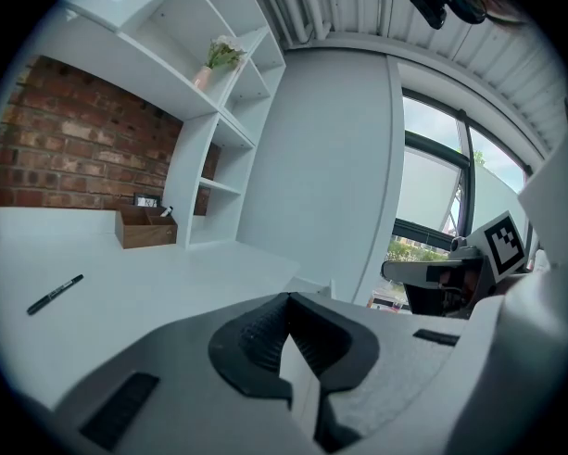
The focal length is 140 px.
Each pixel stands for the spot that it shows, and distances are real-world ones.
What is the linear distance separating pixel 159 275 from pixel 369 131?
1276mm

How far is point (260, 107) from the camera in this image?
2.080ft

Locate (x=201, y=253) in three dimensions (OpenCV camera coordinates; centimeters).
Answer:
(-29.5, 9.4, 45.8)

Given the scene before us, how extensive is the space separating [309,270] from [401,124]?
4.077ft

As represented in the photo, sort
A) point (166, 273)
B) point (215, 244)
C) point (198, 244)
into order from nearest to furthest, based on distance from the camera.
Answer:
point (166, 273) < point (198, 244) < point (215, 244)

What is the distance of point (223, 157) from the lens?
0.703m

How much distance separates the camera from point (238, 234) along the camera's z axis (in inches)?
42.29

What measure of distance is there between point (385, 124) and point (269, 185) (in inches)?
38.02

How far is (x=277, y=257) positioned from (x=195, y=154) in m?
0.549

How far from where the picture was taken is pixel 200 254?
447 mm

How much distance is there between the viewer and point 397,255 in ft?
3.340

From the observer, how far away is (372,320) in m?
0.061

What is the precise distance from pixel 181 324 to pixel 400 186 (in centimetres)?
108.2

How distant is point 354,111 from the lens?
2.527ft

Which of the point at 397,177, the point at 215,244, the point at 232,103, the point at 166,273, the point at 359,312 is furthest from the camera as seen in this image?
the point at 397,177

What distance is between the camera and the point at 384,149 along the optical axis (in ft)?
2.431

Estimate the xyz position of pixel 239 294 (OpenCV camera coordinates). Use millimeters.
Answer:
(-108, 163, 315)

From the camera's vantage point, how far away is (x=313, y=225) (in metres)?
0.891

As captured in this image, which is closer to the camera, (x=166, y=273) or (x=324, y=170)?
(x=166, y=273)

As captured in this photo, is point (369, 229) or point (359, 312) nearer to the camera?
point (359, 312)

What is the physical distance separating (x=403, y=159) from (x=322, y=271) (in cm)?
93.3

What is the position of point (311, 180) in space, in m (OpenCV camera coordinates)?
(0.183, -0.312, 0.883)

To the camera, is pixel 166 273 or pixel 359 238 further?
pixel 359 238
